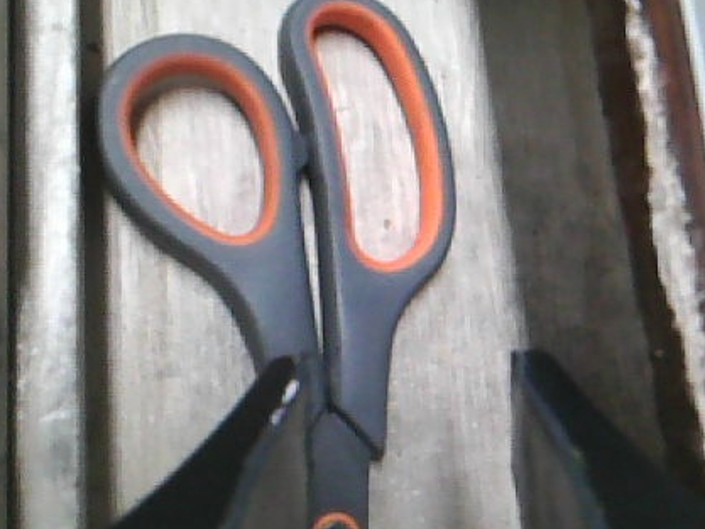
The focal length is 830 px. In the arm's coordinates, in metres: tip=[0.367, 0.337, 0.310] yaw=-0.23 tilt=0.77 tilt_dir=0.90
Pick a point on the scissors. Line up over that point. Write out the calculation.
Scissors: pixel (347, 342)
Spot straight below the gripper: (303, 433)
Error right in the image ≈ 0.006 m
Error up in the image ≈ 0.017 m
Image right, in the arm's axes = (cos(yaw), sin(yaw)) = (cos(-0.23), sin(-0.23)) = (0.974, -0.228)
Image up, in the arm's axes = (-sin(yaw), cos(yaw)) = (0.228, 0.974)
Move = error right × image right + error up × image up = 0.006 × (0.974, -0.228) + 0.017 × (0.228, 0.974) = (0.010, 0.015) m
Target = tip + move = (0.367, 0.337) + (0.010, 0.015) = (0.377, 0.352) m
Distance to move = √(0.010² + 0.015²) = 0.018 m
Lined up already (within 0.02 m)? 0.018 < 0.02, so yes
